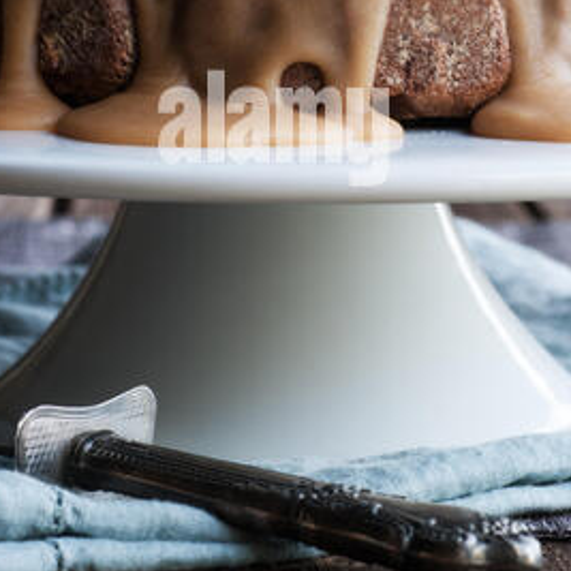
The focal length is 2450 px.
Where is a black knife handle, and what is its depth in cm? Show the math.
Pixel: (317, 514)
Endpoints: (69, 454), (539, 565)
Size in pixels = sqrt((539 - 69)^2 + (565 - 454)^2) = 483 px
Real size ≈ 9.8 cm
Distance = focal length * real size / size in pixels = 2450 * 9.8 / 483 = 49.7 cm
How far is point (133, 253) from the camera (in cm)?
62.1
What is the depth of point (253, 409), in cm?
58.0
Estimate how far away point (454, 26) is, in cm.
56.6
